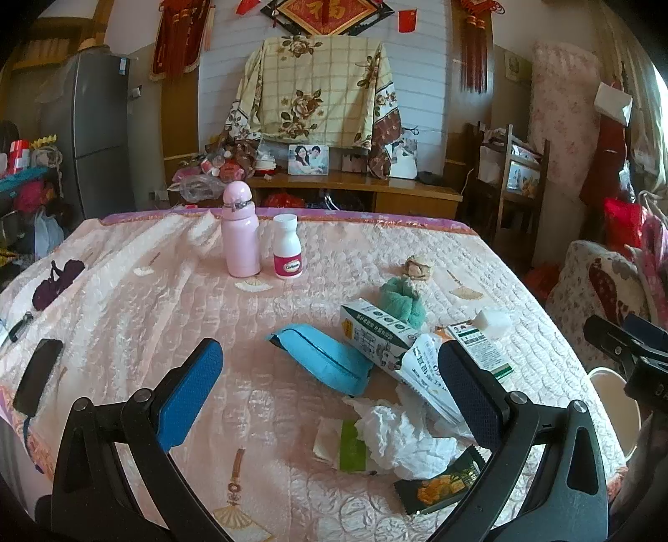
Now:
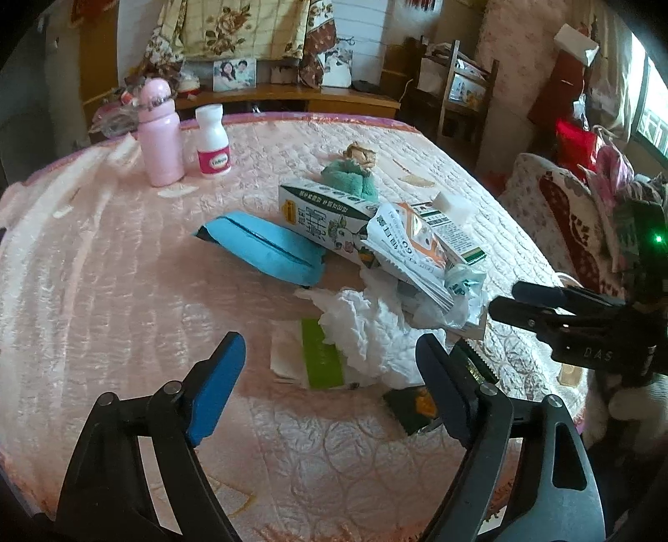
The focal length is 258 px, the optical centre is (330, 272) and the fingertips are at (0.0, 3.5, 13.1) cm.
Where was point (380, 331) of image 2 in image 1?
[397, 438]
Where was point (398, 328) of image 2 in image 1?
[414, 436]
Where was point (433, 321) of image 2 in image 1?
[448, 430]
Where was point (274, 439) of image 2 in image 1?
[303, 499]
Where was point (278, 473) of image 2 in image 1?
[298, 524]
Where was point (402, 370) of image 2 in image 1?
[409, 467]
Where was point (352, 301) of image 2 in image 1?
[381, 414]
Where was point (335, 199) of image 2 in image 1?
[385, 326]
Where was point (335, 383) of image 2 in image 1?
[358, 469]
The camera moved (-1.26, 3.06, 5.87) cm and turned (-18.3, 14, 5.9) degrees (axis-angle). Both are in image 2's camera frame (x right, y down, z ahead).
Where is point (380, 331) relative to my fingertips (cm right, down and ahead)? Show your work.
Same point in image 1: (397, 438)
Lens distortion: too large to triangulate
Depth by eye ~ 14.7 cm
Right of the camera ~ 3.0 cm
Down from the camera ~ 3.4 cm
Offset = (right, down, depth) - fingertips = (3.0, 3.4, 14.7) - (0.0, 3.5, 13.1) = (3.0, -0.1, 1.6) cm
Between the fingers? no
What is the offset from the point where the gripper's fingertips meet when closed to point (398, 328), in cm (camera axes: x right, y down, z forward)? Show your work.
Same point in image 1: (414, 436)
Lens distortion: too large to triangulate
Depth by eye ~ 15.2 cm
Right of the camera ~ 4.2 cm
Down from the camera ~ 3.4 cm
Offset = (right, down, depth) - fingertips = (4.2, 3.4, 15.2) - (0.0, 3.5, 13.1) = (4.2, -0.1, 2.1) cm
Between the fingers? no
